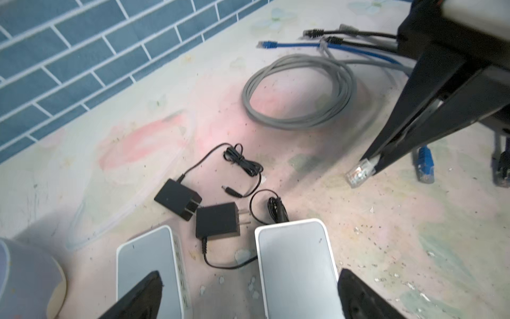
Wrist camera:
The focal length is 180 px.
required lateral move for the black adapter @ (179, 198): left
forward gap from the fingertips along the approach axis to the black adapter @ (179, 198): 14 centimetres
